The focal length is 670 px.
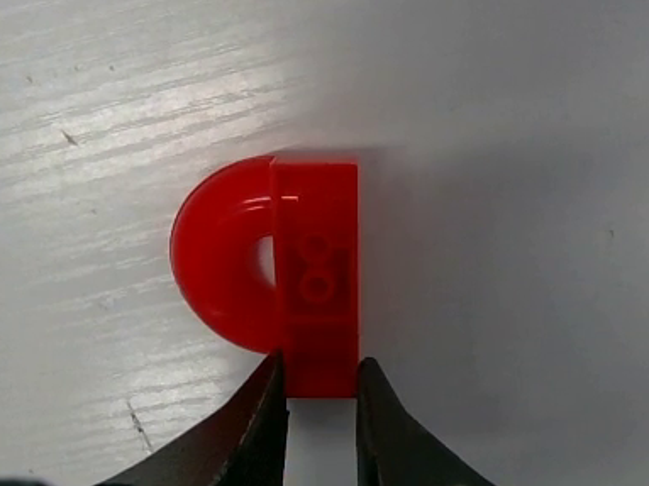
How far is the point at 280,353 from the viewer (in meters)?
0.142

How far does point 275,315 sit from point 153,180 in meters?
0.039

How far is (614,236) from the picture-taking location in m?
0.143

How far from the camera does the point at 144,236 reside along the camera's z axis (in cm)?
14.7

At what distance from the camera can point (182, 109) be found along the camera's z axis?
0.141 metres

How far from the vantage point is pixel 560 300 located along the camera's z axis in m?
0.147

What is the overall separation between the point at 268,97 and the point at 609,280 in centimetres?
8.4

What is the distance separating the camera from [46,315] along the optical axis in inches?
5.95

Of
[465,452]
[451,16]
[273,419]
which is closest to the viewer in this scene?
[273,419]

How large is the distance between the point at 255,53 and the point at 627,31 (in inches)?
2.98

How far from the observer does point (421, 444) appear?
92 millimetres

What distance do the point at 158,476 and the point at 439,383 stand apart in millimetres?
86

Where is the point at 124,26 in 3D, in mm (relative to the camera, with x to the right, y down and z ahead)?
(-40, -44, 138)

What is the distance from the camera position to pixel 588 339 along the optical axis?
5.84 inches

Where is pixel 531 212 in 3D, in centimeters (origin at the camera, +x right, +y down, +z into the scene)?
(4.5, -0.7, 14.3)

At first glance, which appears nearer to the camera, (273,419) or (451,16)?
(273,419)

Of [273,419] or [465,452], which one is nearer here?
[273,419]

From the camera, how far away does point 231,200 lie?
0.138 metres

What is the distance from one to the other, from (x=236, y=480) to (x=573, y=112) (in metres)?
0.103

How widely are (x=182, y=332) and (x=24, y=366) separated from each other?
0.038m

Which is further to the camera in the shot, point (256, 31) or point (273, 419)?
point (256, 31)

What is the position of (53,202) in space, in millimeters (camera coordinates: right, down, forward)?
(-58, -9, 146)

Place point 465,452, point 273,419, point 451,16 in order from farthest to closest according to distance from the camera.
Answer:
point 465,452, point 451,16, point 273,419
